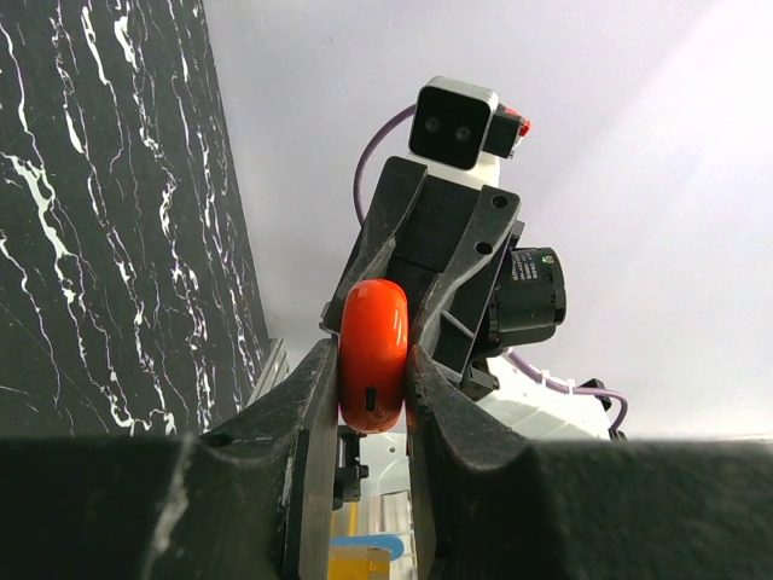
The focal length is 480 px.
[request] Judging by the image, how wide do you think the case seen at column 372, row 353 is?
[reply] 1.9 cm
[request] Camera distance of the case seen at column 372, row 353?
1. 6.3 cm 2. 3.0 cm 3. 13.4 cm
[reply] 3. 13.4 cm
[request] What's the real length of the case seen at column 372, row 353, longest dimension?
1. 4.6 cm 2. 6.9 cm
[reply] 1. 4.6 cm
